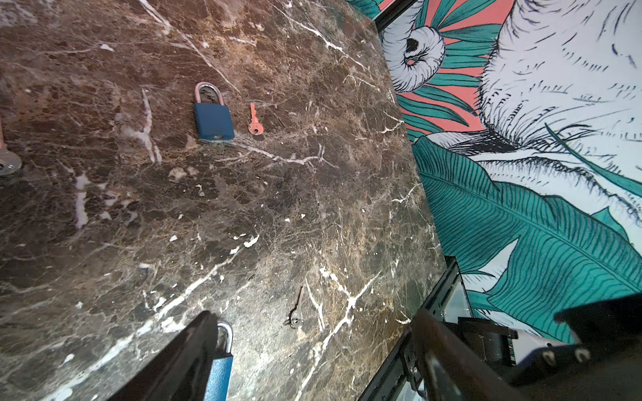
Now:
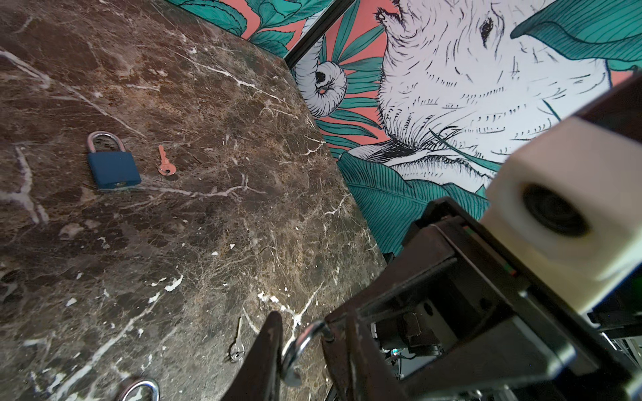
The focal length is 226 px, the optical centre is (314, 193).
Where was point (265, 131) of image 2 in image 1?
[346, 101]
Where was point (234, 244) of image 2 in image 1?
[305, 214]
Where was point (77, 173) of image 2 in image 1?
[184, 121]
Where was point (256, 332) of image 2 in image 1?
[314, 304]
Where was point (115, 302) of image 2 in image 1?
[205, 247]
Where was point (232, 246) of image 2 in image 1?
[302, 215]
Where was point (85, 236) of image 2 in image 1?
[186, 181]
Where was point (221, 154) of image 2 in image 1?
[303, 120]
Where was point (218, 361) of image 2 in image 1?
[280, 322]
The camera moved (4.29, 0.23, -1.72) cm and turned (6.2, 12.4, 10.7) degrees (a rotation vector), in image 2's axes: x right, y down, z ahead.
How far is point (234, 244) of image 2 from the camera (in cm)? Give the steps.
In image 1: (305, 214)
Lens distortion: small
Without the rotation = (305, 214) rotated by (-6.2, -12.4, -10.7) degrees = (261, 246)
Parallax in x = 261 − 234 = 27 px
Pixels from centre = 261 − 314 = -53 px
Depth = (focal length × move right − pixels from centre × move ahead) ÷ parallax = (226 × 4.29 − (-53) × (-1.72)) ÷ 27 = (969.54 − 91.16) ÷ 27 = 878.38 ÷ 27 = 32.5 cm
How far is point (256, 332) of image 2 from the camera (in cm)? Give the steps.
In image 1: (314, 304)
Lens distortion: small, but non-square pixels can throw off triangulation
Depth ≈ 30.1 cm
